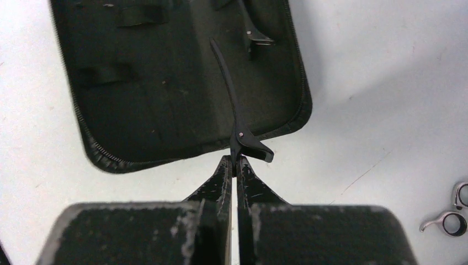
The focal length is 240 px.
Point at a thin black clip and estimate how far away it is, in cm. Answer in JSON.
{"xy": [248, 146], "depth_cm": 13.5}
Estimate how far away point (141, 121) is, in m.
0.197
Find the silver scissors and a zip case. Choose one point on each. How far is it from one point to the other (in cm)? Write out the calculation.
Silver scissors: pixel (451, 212), depth ≈ 22.8 cm
Zip case: pixel (153, 110), depth ≈ 20.3 cm
Offset in the image plane ≈ 29.5 cm
Depth offset = 22.8 - 20.3 = 2.5 cm
Total distance = √(offset in the image plane² + depth offset²) = √(29.5² + 2.5²) = 29.6 cm
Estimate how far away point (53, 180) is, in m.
0.211
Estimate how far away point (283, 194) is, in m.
0.222
